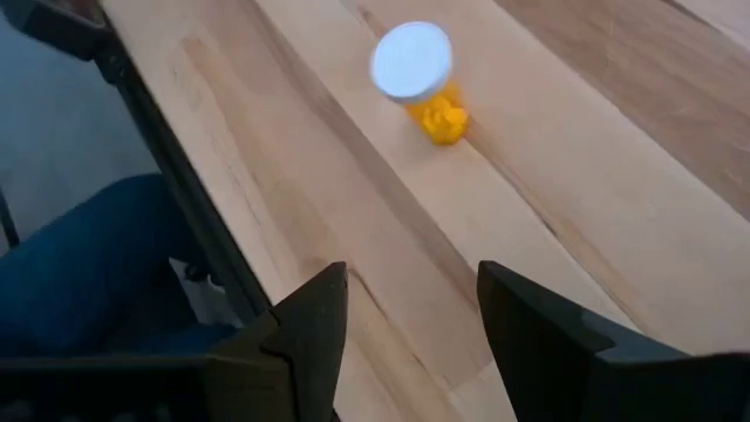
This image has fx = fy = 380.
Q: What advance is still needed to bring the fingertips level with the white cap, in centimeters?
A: In the gripper's forward direction, the gap from the tips to the white cap measures 3.7 cm.
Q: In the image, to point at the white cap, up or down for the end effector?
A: In this camera frame, the fingers aim at the white cap once they move up.
